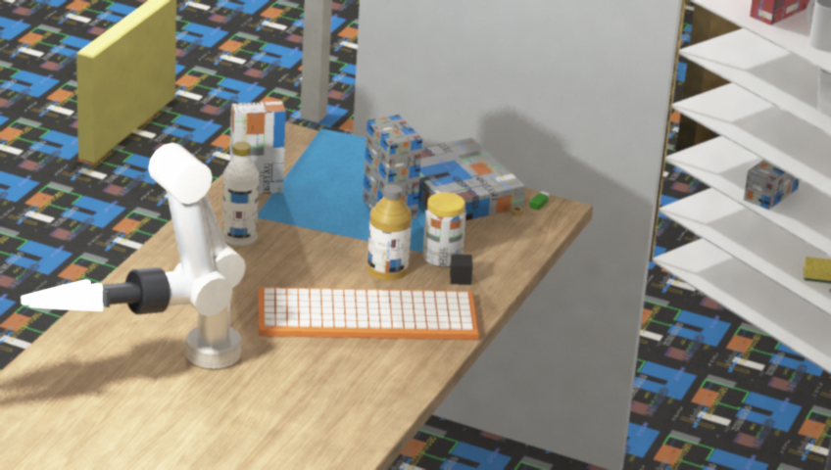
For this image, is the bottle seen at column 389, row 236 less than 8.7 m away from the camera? Yes
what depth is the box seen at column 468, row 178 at ~4.34 m
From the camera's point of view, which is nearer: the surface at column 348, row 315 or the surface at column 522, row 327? The surface at column 348, row 315
